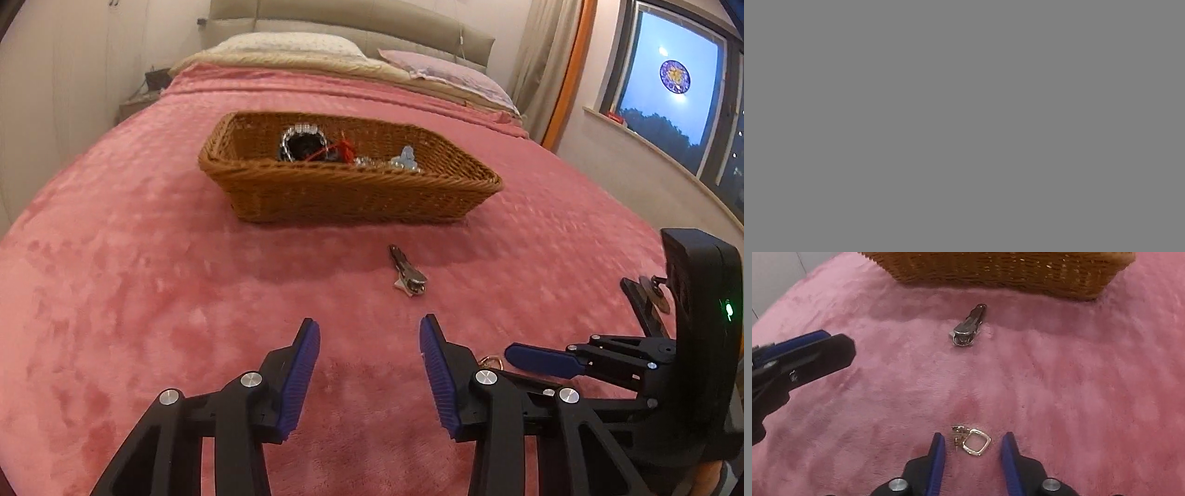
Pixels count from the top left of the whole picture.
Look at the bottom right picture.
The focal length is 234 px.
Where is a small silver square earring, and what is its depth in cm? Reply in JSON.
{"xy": [974, 441], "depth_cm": 12.5}
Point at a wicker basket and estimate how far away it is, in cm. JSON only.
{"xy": [999, 260], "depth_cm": 18.6}
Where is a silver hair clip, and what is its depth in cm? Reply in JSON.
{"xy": [968, 325], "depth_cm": 17.7}
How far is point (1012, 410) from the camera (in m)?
0.134
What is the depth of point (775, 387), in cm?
7.5
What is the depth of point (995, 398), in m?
0.141
